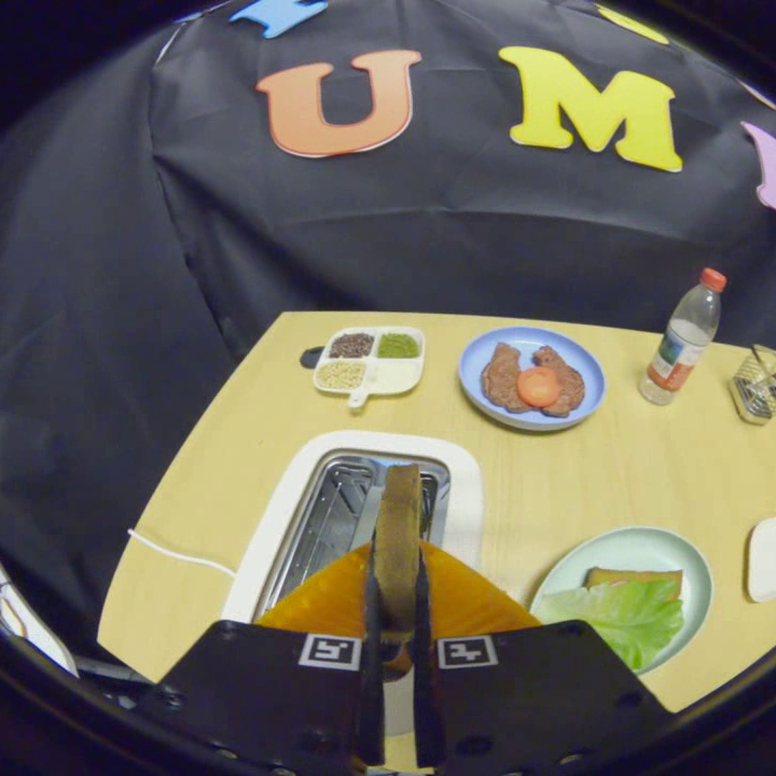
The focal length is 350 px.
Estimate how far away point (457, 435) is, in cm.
40.5
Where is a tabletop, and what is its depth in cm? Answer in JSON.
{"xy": [566, 473], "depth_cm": 35.2}
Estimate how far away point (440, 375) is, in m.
0.491
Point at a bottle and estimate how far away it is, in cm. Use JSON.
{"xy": [681, 343], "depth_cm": 33.7}
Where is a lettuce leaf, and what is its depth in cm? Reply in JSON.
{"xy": [620, 618], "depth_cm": 19.2}
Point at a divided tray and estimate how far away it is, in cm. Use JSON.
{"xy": [404, 376], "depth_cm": 47.1}
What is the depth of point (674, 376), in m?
0.372
